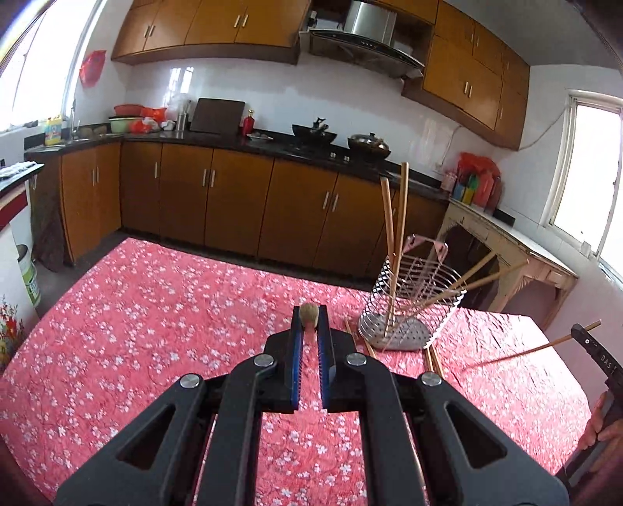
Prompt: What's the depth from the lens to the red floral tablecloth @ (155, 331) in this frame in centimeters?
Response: approximately 26.2 cm

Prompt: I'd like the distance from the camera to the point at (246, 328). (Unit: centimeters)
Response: approximately 32.3 cm

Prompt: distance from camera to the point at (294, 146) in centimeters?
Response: approximately 157.7 cm

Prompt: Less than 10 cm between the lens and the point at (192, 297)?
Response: no

